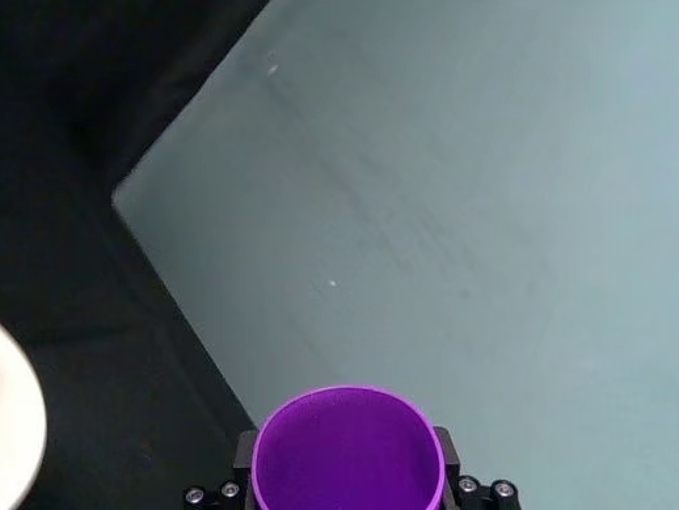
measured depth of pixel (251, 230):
0.818 m
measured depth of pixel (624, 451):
0.616 m
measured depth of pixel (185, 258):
0.869 m
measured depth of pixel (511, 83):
0.675 m
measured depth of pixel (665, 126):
0.609 m
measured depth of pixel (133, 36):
0.765 m
